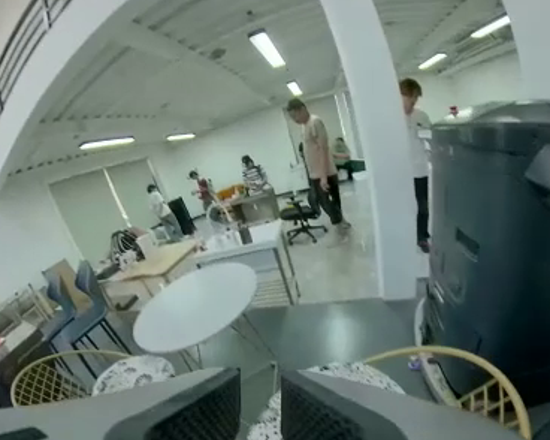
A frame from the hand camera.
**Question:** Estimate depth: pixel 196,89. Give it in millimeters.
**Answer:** 3663 millimeters

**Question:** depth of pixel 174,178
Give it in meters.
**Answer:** 5.644 meters

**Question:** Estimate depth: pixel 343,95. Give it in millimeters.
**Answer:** 5491 millimeters

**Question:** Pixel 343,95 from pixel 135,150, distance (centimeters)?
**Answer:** 548.1 centimeters

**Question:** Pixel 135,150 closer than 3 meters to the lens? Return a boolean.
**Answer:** false

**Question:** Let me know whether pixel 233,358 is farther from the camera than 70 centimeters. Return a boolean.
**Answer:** true

